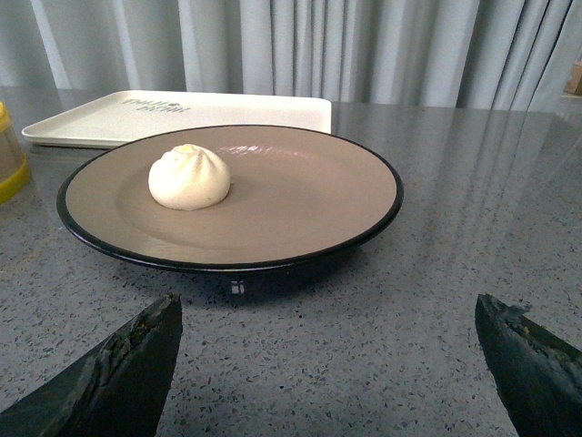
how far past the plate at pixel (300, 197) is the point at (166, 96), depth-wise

38.7 cm

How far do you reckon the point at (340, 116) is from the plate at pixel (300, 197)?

35.6 cm

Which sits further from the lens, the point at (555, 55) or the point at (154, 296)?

the point at (555, 55)

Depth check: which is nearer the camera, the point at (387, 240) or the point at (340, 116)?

the point at (387, 240)

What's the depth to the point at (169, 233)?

22.7 cm

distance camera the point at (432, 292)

22.0 cm

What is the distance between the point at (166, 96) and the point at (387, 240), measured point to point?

55.8 cm

